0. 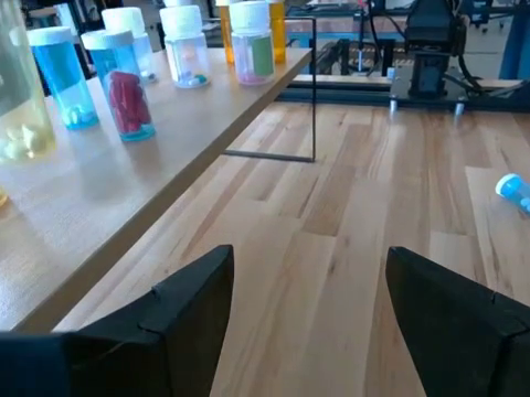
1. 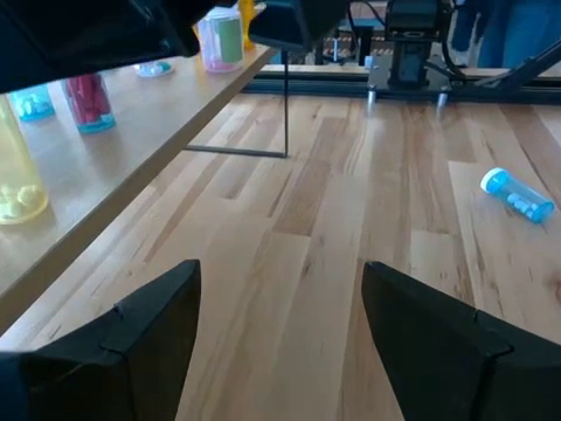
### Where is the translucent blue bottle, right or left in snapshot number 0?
left

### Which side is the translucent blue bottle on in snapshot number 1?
right

